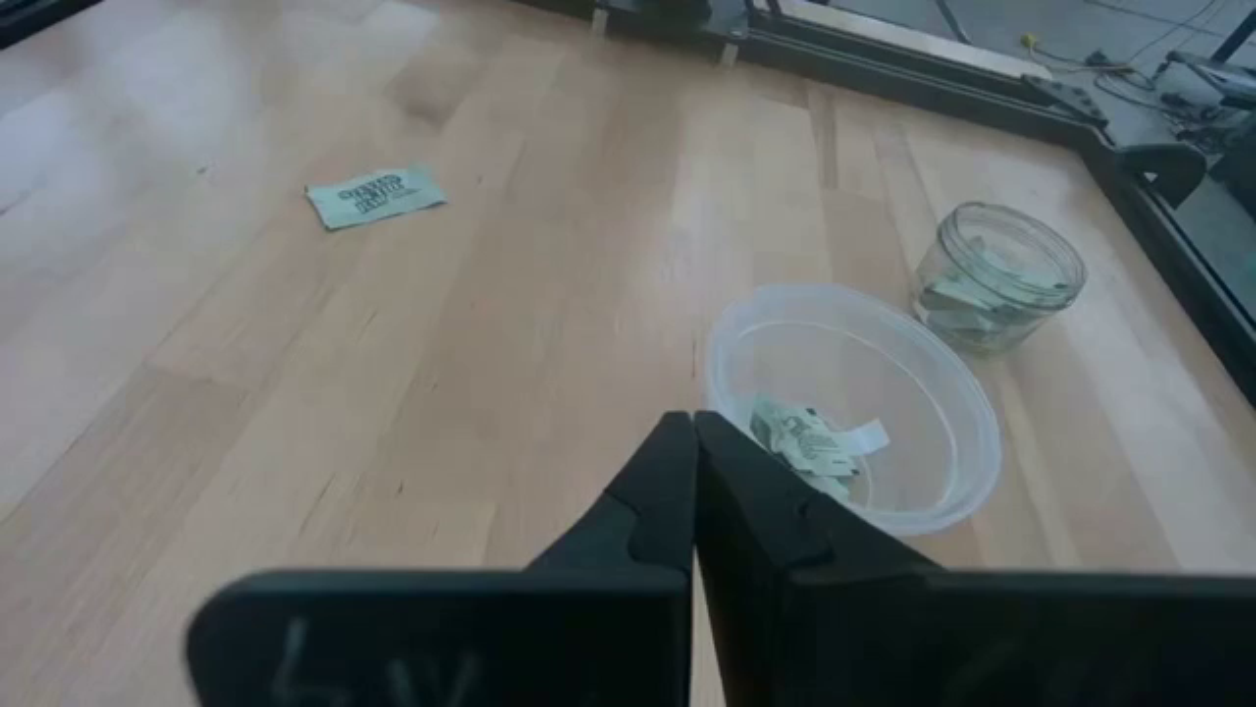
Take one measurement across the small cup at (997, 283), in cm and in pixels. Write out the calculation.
Actual span ~ 6.5 cm
Edges: (931, 249), (1053, 313)
Apparent span = sqrt((1053 - 931)**2 + (313 - 249)**2) = 138 px
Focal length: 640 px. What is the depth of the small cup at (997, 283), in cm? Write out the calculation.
Distance from the camera = focal length * actual span / apparent span = 640 * 6.5 / 138 = 30.1 cm
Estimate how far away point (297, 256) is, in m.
0.286
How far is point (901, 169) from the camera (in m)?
0.453
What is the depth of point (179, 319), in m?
0.252
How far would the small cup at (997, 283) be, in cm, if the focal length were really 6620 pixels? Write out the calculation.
Distance from the camera = focal length * actual span / apparent span = 6620 * 6.5 / 138 = 311.8 cm
